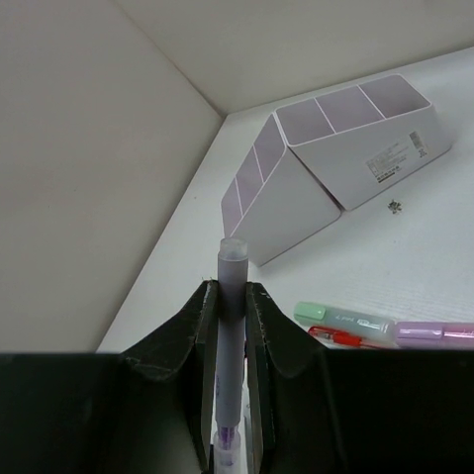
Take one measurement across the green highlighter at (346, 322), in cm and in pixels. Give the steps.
Real size ≈ 11.2 cm
Endpoints: (294, 311), (393, 332)
Size in the image = √((393 - 294)² + (332 - 311)²) = 101 px
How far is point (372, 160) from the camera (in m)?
0.448
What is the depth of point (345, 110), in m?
0.467
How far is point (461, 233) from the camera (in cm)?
38.8
